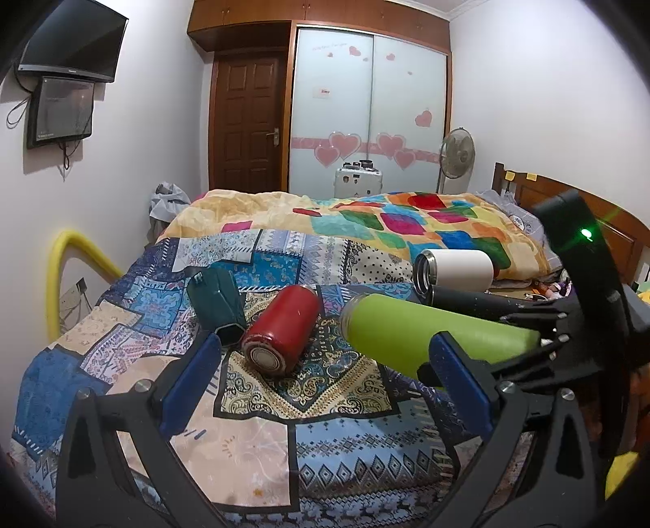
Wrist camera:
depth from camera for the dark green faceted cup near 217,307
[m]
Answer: about 0.270 meters
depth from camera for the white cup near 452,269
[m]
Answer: about 0.358 meters
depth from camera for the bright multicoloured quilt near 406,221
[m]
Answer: about 0.891 meters
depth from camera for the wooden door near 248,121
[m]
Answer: about 2.325 meters
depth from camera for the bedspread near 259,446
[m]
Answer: about 0.159 meters
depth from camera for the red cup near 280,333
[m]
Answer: about 0.234 meters
